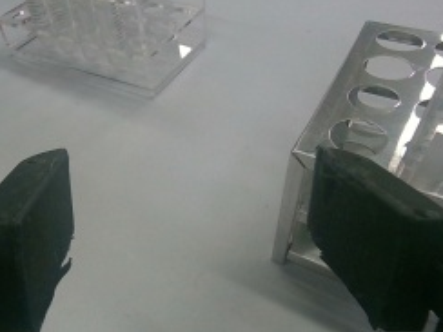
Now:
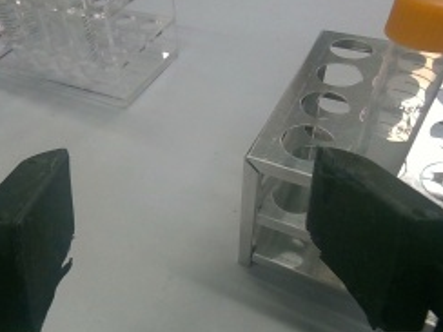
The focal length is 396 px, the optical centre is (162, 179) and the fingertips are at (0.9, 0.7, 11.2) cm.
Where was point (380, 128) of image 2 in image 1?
[440, 124]
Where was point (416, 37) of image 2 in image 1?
out of view
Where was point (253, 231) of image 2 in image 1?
[291, 227]
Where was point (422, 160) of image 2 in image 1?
out of view
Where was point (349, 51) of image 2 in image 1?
[397, 44]
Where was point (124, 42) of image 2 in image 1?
[152, 31]
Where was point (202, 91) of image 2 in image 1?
[232, 83]
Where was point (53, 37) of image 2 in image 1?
[80, 24]
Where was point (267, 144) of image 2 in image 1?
[315, 138]
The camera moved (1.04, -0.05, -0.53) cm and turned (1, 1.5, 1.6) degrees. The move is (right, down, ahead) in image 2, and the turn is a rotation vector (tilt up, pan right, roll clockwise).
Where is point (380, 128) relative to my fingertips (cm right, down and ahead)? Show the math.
Same point in image 1: (440, 124)
Lens distortion: small
Corrected for the turn = (440, 124) rotated by (-1, -1.5, -1.6) degrees = (423, 124)
Parallax in x = 423 - 380 = 43 px
Pixels from centre = 423 - 162 = 261 px
Depth = (focal length * move right - pixels from centre * move ahead) / parallax = (396 * 1.04 - 261 * (-0.53)) / 43 = (411.84 - (-138.33)) / 43 = 550.17 / 43 = 12.8 cm
Right of the camera = (x - centre x) * depth / focal length = (380 - 162) * 12.8 / 396 = 7.0 cm
Down from the camera = (y - centre y) * depth / focal length = (128 - 179) * 12.8 / 396 = -1.6 cm
From the fingertips = (right, down, depth) - fingertips = (7.0, -1.6, 12.8) - (0.9, 0.7, 11.2) = (6.1, -2.3, 1.6) cm
Between the fingers? no
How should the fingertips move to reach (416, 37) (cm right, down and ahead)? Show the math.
Same point in image 1: out of view, so can't triangulate
Depth by eye ~ 9.8 cm
Right of the camera = (x - centre x) * depth / focal length = (416 - 162) * 9.8 / 396 = 6.3 cm
Down from the camera = (y - centre y) * depth / focal length = (37 - 179) * 9.8 / 396 = -3.5 cm
From the fingertips = (right, down, depth) - fingertips = (6.3, -3.5, 9.8) - (0.9, 0.7, 11.2) = (5.4, -4.2, -1.4) cm
Between the fingers? no
